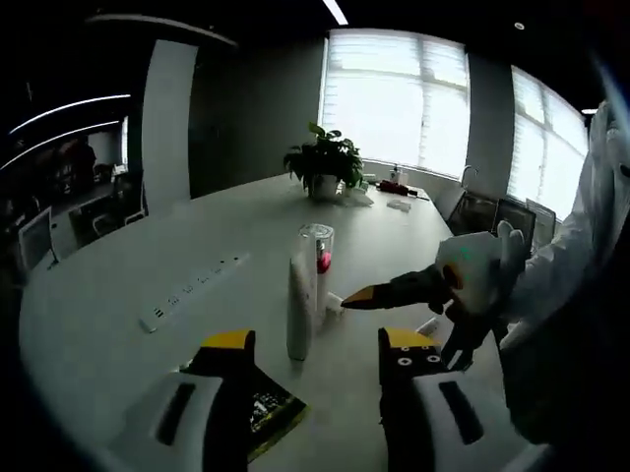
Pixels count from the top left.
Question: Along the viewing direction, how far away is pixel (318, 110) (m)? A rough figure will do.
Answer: 2.1 m.

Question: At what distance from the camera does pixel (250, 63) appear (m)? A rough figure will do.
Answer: 2.1 m.

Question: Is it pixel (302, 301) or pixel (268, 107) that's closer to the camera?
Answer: Pixel (302, 301).

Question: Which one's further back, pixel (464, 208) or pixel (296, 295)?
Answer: Pixel (464, 208).

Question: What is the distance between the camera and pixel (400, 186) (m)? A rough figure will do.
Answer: 1.3 m.

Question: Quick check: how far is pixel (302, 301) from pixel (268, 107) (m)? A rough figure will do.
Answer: 2.8 m.

